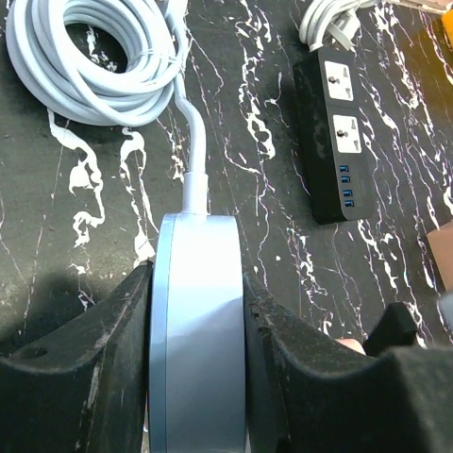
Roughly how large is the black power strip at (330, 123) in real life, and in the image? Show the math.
Physical size: about 15.5 cm
Opposite edges: (321, 47), (342, 219)
Apparent size = sqrt((342 - 321)^2 + (219 - 47)^2) = 173 px
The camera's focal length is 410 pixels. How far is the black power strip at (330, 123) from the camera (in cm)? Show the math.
Distance = focal length * physical size / apparent size = 410 * 15.5 / 173 = 36.7 cm
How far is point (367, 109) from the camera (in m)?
0.470
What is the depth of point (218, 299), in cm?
12.1
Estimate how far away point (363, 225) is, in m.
0.417
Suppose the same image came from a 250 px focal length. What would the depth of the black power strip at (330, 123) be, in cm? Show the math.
Distance = focal length * physical size / apparent size = 250 * 15.5 / 173 = 22.4 cm
